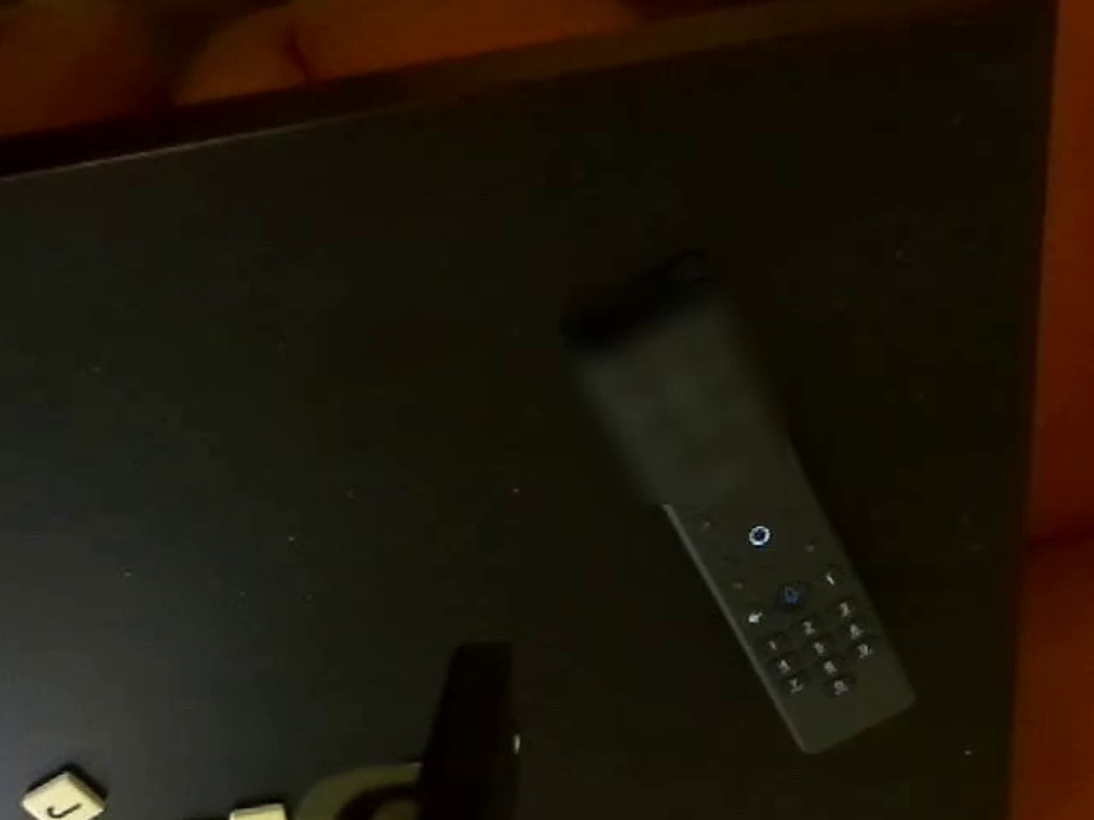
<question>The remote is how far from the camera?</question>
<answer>41cm</answer>
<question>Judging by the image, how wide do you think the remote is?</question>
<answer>4cm</answer>
